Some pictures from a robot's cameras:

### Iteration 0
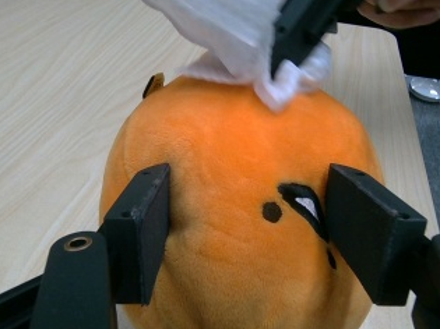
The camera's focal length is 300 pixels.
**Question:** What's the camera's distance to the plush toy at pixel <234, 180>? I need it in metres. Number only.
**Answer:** 0.089

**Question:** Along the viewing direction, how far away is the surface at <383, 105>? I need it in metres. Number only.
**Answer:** 0.280

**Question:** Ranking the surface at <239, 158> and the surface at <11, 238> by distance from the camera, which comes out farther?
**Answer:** surface at <11, 238>


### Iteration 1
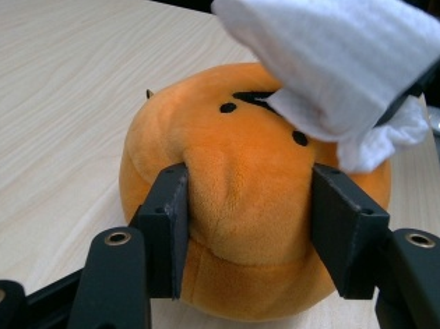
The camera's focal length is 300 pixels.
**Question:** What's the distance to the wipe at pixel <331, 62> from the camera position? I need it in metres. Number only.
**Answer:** 0.086

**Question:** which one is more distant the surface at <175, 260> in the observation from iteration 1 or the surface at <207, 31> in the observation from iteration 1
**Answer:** surface at <207, 31> in the observation from iteration 1

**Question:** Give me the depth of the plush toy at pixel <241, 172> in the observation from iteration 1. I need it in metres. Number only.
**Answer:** 0.088

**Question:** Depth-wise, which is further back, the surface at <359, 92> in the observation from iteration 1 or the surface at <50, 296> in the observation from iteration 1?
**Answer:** surface at <359, 92> in the observation from iteration 1

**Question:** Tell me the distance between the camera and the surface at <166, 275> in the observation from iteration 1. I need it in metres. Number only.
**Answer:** 0.074

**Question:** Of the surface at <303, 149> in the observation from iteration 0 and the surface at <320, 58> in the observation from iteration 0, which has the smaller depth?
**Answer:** surface at <303, 149> in the observation from iteration 0

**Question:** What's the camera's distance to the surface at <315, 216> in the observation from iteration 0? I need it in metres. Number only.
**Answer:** 0.090

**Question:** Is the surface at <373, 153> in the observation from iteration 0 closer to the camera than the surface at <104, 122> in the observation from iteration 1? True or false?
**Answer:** True.

